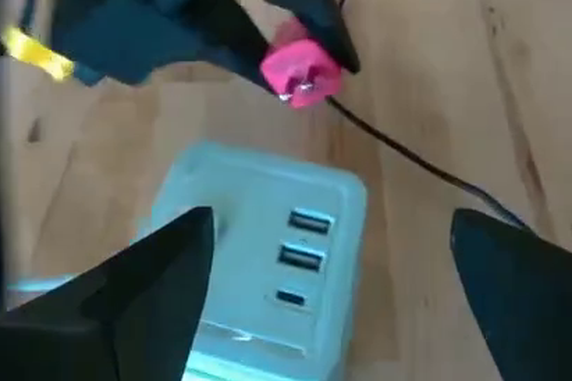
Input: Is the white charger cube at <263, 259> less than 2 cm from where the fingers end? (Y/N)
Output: N
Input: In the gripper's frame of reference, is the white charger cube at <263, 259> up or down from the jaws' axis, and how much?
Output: 2.3 cm down
